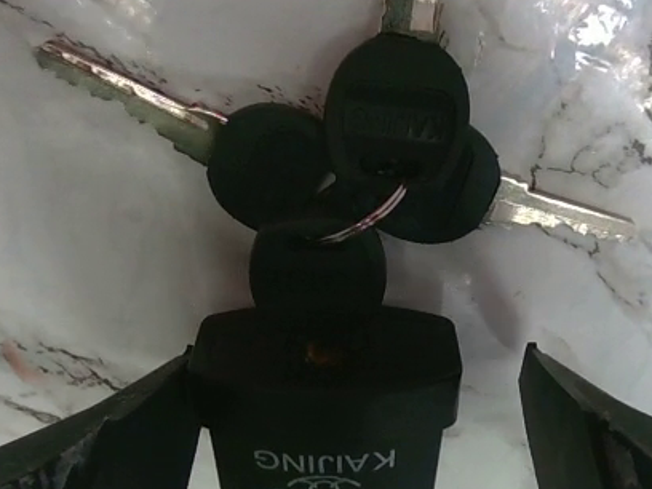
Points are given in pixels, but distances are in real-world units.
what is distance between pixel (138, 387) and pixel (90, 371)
Best guess: 0.043 m.
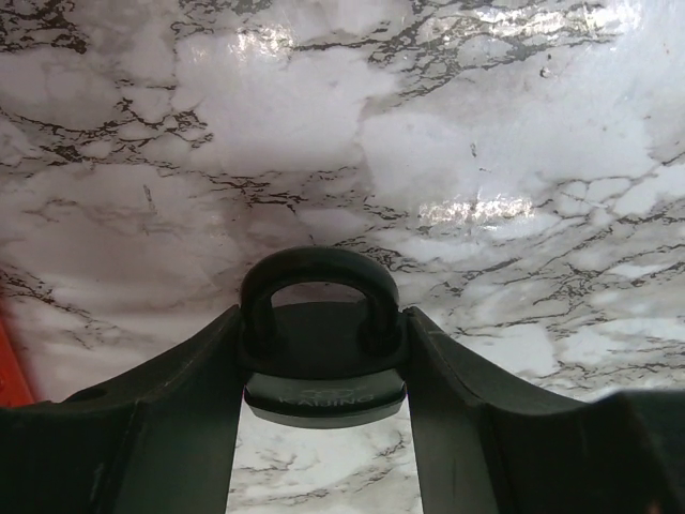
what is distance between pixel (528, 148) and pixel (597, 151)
Best guess: 0.023 m.
